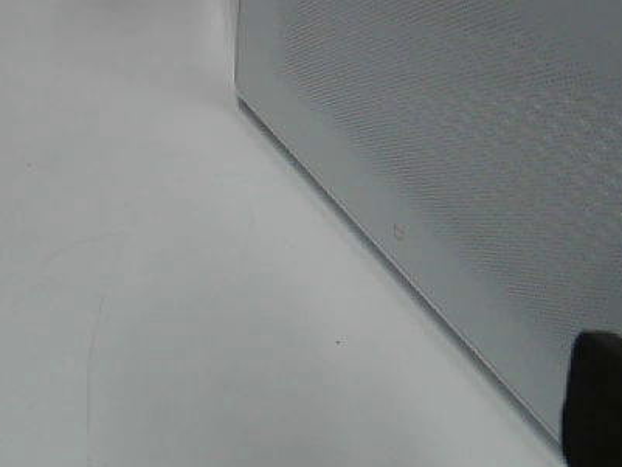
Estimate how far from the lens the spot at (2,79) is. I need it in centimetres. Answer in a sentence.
Relative to the camera, the spot at (2,79) sits at a depth of 53.5 cm.

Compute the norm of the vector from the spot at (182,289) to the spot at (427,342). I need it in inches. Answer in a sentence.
The direct distance between the spot at (182,289) and the spot at (427,342) works out to 5.5 in.

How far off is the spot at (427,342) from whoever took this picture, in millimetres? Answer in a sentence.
The camera is separated from the spot at (427,342) by 428 mm.

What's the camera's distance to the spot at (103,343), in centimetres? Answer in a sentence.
The spot at (103,343) lies at roughly 40.3 cm from the camera.

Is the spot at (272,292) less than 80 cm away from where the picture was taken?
yep

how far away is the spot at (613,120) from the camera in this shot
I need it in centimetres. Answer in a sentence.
The spot at (613,120) lies at roughly 29.1 cm from the camera.

